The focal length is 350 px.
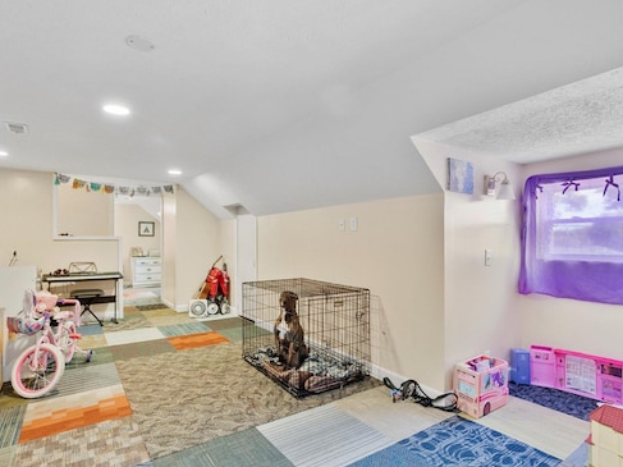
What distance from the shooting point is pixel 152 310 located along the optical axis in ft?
21.6

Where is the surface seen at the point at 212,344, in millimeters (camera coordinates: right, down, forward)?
(-1288, 1452, 4486)

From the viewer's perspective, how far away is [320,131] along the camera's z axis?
3.13m

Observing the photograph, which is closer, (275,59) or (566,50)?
(566,50)

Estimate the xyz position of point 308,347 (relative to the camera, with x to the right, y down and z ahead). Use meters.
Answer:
(-0.04, 1.25, 3.83)

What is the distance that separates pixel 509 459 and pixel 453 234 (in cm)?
161

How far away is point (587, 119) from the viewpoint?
8.04 ft

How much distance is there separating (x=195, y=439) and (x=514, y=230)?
3.47 meters

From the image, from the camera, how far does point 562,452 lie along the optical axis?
90.8 inches

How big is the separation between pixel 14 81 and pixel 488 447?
396cm

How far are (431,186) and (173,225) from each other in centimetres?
510

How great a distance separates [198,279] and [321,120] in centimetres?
468

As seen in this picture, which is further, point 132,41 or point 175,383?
point 175,383

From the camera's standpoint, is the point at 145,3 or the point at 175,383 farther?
the point at 175,383

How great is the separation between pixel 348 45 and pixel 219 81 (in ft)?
2.97

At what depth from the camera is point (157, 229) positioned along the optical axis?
969cm

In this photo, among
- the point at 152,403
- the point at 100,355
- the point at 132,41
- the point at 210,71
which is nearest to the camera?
the point at 132,41

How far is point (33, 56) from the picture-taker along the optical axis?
1.98 m

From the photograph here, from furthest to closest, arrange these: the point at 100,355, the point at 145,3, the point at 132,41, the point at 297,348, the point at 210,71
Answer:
1. the point at 100,355
2. the point at 297,348
3. the point at 210,71
4. the point at 132,41
5. the point at 145,3

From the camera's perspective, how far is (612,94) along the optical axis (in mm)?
2030

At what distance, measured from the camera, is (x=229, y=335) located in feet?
16.1

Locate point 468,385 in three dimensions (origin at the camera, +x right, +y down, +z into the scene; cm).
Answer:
(122, 119, 277)

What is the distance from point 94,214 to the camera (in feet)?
20.2
